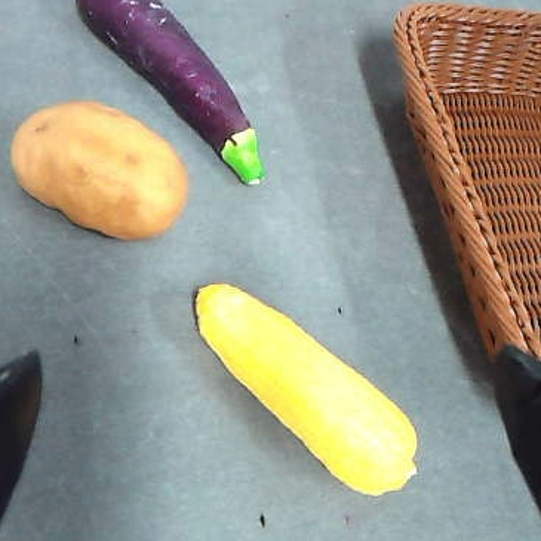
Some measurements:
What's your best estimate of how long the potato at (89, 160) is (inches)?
Approximately 3.5in
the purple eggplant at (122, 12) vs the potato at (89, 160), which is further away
The purple eggplant
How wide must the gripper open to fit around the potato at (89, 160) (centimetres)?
Approximately 6.1cm
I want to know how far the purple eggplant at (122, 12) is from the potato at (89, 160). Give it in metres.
Approximately 0.127m
